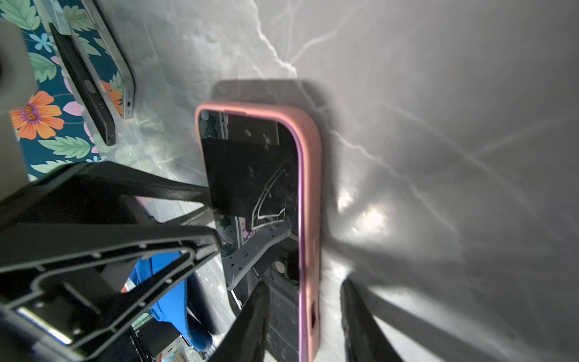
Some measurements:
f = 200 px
(1) What is the glossy black phone at [250, 163]'s position relative to the fingertips, in the tool frame? Round it.
Solution: 1 inch left, 2 inches up, 1 inch forward
(2) vertical offset, wrist-cam image, gripper line to the pink phone case at [310, 188]
Round it.
Solution: 2 inches up
